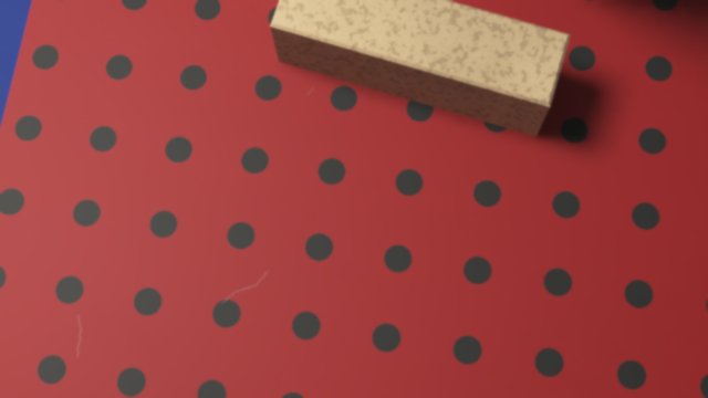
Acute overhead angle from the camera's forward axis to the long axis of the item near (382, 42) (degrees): 68
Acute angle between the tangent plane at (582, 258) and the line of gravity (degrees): 90
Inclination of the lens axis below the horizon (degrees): 75
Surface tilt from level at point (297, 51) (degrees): 90
